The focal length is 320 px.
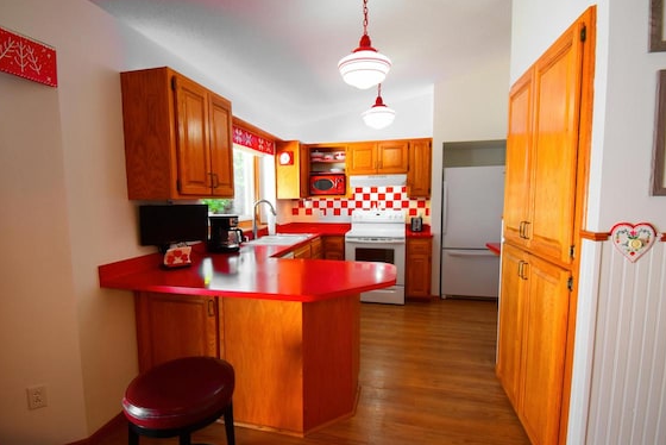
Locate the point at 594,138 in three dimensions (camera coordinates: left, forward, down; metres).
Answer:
(-0.95, 1.21, -0.30)

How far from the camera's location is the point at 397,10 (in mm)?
2124

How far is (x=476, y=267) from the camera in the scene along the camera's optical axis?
3.95m

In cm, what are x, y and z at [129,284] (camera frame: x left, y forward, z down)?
(106, 159, 33)

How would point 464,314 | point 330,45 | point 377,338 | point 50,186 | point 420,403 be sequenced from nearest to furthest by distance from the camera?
1. point 50,186
2. point 420,403
3. point 330,45
4. point 377,338
5. point 464,314

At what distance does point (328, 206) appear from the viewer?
15.4 ft

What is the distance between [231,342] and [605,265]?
1702 millimetres

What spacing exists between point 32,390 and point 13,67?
1.45 meters

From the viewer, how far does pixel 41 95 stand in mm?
1398

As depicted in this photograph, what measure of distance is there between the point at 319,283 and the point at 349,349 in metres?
0.55

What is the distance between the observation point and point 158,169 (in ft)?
5.81

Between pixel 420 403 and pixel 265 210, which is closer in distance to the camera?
pixel 420 403

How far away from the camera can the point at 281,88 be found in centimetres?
322

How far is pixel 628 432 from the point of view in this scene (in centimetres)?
122

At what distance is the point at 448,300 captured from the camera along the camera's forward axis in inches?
158

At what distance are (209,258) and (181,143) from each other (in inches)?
34.0

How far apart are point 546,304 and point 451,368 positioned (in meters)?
1.16

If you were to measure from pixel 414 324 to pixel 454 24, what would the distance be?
2.66 m

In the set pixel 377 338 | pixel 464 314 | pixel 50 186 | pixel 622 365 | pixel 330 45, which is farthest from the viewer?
pixel 464 314

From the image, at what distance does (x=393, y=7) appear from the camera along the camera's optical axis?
2.08 metres

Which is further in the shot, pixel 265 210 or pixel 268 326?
pixel 265 210

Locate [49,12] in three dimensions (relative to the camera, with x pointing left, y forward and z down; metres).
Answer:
(1.29, 1.42, -0.95)

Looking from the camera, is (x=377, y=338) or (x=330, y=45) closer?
(x=330, y=45)
